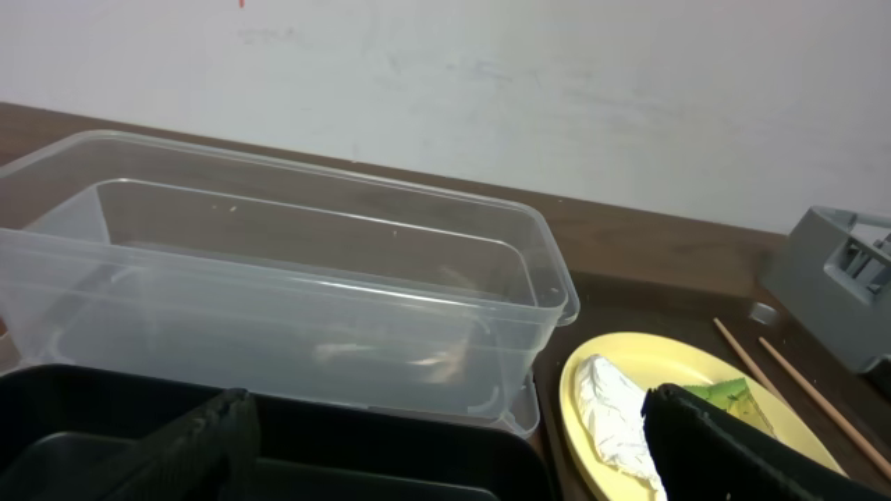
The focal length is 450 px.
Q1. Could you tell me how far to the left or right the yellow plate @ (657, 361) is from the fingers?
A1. right by 170 millimeters

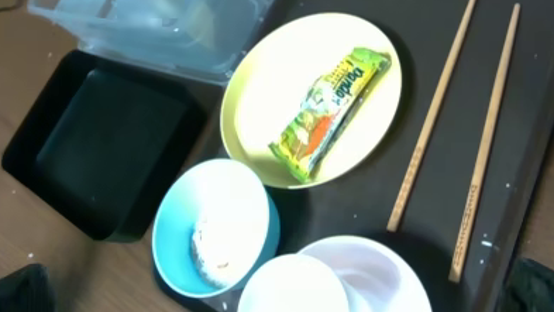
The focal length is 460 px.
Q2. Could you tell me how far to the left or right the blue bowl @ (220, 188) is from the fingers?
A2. left by 49 millimeters

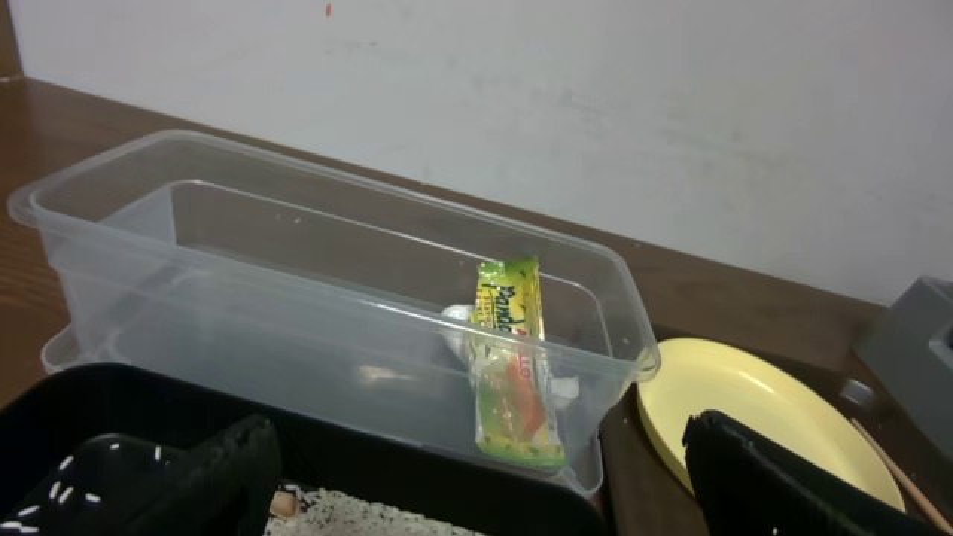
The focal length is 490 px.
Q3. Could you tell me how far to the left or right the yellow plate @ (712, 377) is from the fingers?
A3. right by 196 millimeters

